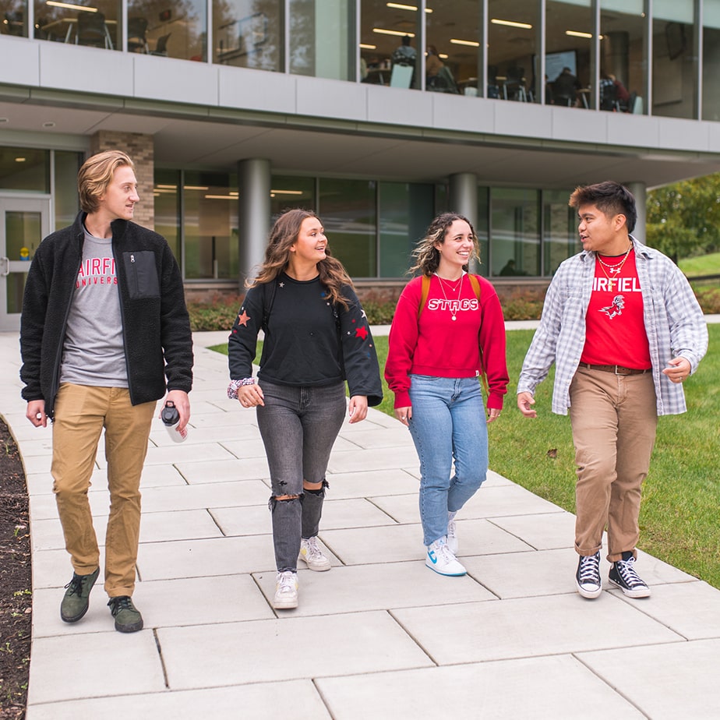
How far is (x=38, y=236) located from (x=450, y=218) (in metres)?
16.1

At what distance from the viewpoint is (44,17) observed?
54.3 ft

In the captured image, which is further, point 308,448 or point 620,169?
point 620,169

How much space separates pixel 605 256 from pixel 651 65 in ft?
71.0

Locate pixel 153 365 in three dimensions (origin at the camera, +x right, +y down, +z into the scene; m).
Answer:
(-0.91, 0.02, 4.19)

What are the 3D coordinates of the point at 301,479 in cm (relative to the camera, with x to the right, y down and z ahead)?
(-28, 58, 463)

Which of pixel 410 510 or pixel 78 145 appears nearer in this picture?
pixel 410 510

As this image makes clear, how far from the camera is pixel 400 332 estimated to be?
16.1 ft

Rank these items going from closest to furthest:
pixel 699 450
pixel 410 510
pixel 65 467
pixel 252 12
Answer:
pixel 65 467 → pixel 410 510 → pixel 699 450 → pixel 252 12

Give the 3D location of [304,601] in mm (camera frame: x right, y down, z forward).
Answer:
(-269, 1163, 4598)

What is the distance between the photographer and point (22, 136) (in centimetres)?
1881

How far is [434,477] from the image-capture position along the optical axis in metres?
4.89

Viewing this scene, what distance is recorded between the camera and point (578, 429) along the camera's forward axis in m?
4.62

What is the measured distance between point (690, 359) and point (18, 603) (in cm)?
342

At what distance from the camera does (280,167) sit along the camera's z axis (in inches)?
957

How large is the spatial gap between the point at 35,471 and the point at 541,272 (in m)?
23.8

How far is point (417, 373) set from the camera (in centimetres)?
492

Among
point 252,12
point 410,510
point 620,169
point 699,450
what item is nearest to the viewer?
point 410,510

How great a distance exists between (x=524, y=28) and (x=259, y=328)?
2000 centimetres

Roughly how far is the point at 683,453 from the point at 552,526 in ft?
8.00

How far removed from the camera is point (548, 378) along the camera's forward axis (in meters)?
12.2

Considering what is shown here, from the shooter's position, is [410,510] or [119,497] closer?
[119,497]

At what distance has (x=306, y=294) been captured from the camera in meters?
4.63
